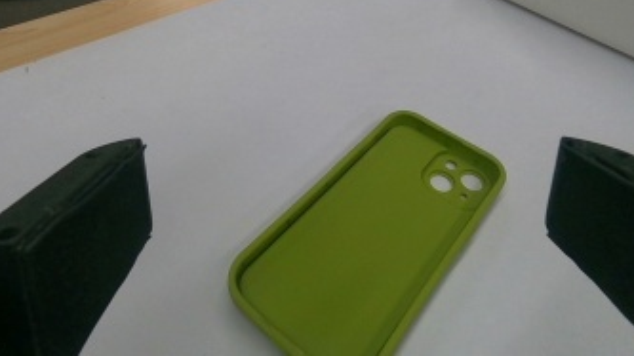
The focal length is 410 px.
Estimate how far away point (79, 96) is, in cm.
27.7
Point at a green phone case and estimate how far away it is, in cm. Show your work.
Location: (368, 238)
Edges: (317, 183), (429, 294)
Apparent size = √((429 − 317)² + (294 − 183)²) = 158 px
Actual size ≈ 7.6 cm
Distance = focal length × actual size / apparent size = 410 × 7.6 / 158 = 19.7 cm
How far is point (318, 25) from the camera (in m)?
0.347
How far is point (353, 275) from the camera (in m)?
0.195
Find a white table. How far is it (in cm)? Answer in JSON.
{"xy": [216, 71], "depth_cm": 30.0}
